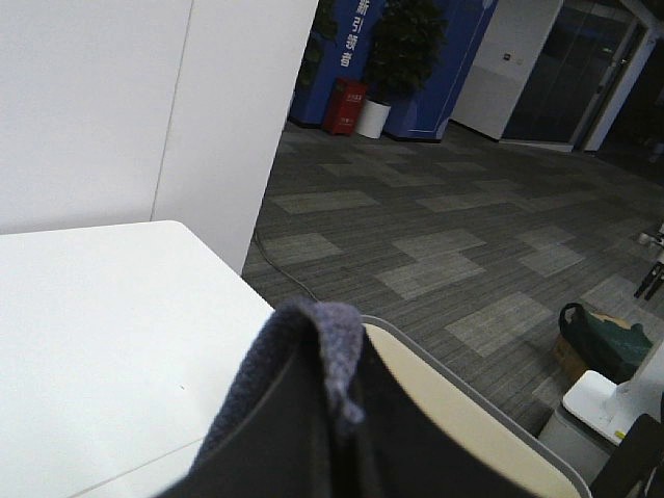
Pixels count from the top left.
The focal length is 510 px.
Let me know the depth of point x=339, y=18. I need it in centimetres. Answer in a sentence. It's about 541.4 cm away.
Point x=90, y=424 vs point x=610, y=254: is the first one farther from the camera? no
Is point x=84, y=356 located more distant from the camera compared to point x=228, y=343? no
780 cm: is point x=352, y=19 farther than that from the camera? no
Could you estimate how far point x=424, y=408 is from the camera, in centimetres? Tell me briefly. 71.7 cm.
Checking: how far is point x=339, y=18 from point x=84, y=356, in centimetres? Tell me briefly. Best guess: 532.0 cm.
